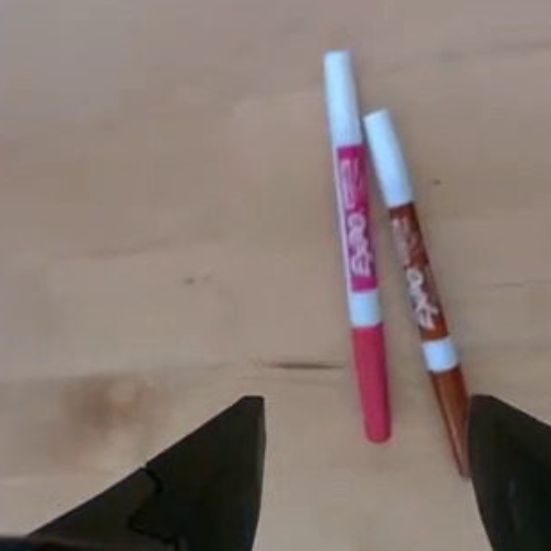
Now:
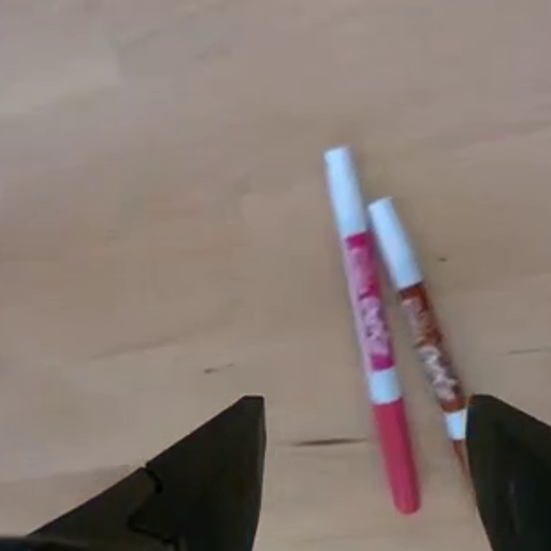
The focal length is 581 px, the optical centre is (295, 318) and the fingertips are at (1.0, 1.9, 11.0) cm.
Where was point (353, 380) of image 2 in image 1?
[333, 297]
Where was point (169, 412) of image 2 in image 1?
[146, 322]
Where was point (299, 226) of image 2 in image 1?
[291, 135]
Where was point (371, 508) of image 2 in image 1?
[343, 439]
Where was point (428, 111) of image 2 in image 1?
[434, 20]
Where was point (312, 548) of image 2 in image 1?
[280, 478]
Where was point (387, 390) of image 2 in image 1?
[367, 314]
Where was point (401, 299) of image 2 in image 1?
[390, 218]
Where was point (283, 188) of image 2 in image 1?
[278, 95]
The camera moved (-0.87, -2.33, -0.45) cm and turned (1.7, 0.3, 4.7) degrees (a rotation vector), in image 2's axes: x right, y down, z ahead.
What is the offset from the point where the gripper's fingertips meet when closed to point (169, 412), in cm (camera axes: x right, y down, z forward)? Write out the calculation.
In image 1: (146, 322)
Lens distortion: small
Corrected for the turn = (146, 322) rotated by (-1.7, -0.3, -4.7) degrees = (144, 352)
Parallax in y = 352 - 412 = -60 px
Pixels from centre = 352 - 318 = 34 px
Depth = (focal length × move down - pixels from centre × move ahead) / parallax = (581 × (-2.33) - 34 × (-0.45)) / (-60) = (-1353.73 - (-15.3)) / (-60) = -1338.43 / (-60) = 22.3 cm
Right of the camera = (x - centre x) × depth / focal length = (169 - 295) × 22.3 / 581 = -4.8 cm
Down from the camera = (y - centre y) × depth / focal length = (412 - 318) × 22.3 / 581 = 3.6 cm
From the fingertips = (right, down, depth) - fingertips = (-4.8, 3.6, 22.3) - (1.0, 1.9, 11.0) = (-5.8, 1.7, 11.3) cm
Would the fingertips close on that exact spot? no
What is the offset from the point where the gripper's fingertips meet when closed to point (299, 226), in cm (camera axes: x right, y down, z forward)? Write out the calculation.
In image 1: (291, 135)
Lens distortion: small
Corrected for the turn = (291, 135) rotated by (-1.7, -0.3, -4.7) degrees = (274, 155)
Parallax in y = 155 - 226 = -71 px
Pixels from centre = 155 - 318 = -163 px
Depth = (focal length × move down - pixels from centre × move ahead) / parallax = (581 × (-2.33) - (-163) × (-0.45)) / (-71) = (-1353.73 - 73.35) / (-71) = -1427.08 / (-71) = 20.1 cm
Right of the camera = (x - centre x) × depth / focal length = (299 - 295) × 20.1 / 581 = 0.1 cm
Down from the camera = (y - centre y) × depth / focal length = (226 - 318) × 20.1 / 581 = -3.2 cm
From the fingertips = (right, down, depth) - fingertips = (0.1, -3.2, 20.1) - (1.0, 1.9, 11.0) = (-0.9, -5.1, 9.1) cm
Would the fingertips close on that exact spot? no
